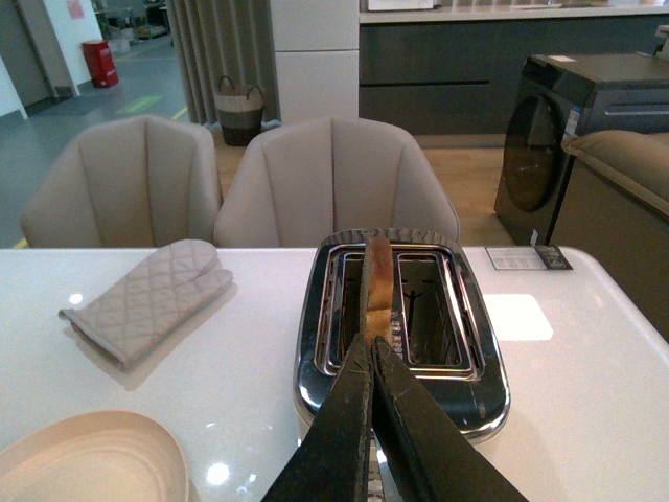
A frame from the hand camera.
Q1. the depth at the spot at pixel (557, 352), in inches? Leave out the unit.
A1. 22.4

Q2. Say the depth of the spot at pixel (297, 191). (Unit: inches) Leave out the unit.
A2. 35.7

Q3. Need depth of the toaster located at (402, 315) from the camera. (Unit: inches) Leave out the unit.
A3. 13.6

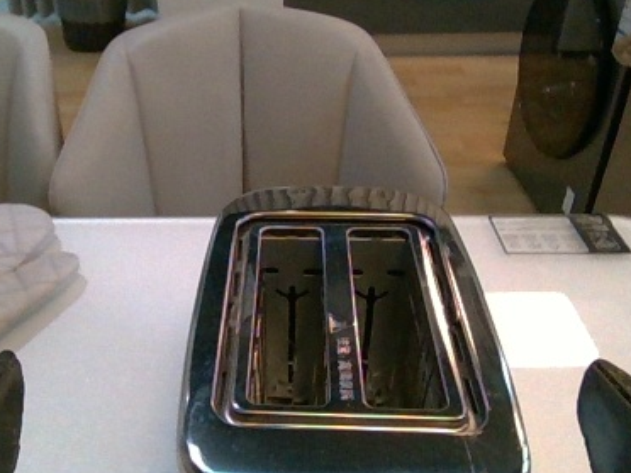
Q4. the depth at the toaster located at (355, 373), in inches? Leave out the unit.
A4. 12.7

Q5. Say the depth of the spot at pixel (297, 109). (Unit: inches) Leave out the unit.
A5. 35.1

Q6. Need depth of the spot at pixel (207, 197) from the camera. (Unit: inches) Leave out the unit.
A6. 36.8

